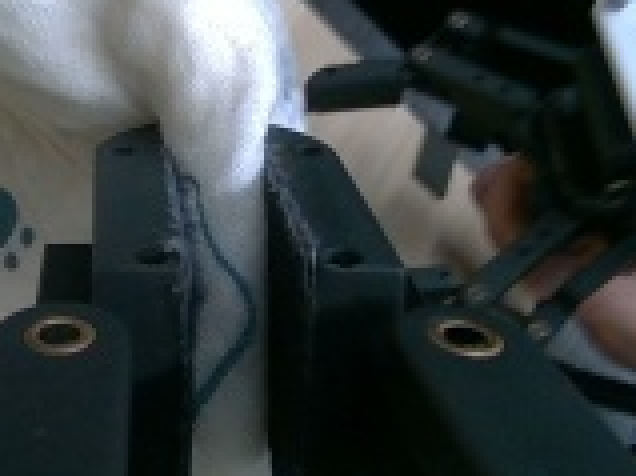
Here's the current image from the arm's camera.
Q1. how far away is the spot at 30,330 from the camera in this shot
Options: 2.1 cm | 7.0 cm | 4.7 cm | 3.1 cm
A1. 7.0 cm

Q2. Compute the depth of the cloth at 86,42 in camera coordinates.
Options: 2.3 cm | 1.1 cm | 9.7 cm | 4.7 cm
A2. 9.7 cm

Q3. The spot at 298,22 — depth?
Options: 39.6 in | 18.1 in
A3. 18.1 in

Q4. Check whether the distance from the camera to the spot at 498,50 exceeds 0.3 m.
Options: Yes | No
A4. Yes

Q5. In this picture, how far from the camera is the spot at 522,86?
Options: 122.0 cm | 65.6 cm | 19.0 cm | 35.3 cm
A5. 35.3 cm

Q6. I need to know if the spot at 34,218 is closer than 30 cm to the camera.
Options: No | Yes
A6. Yes

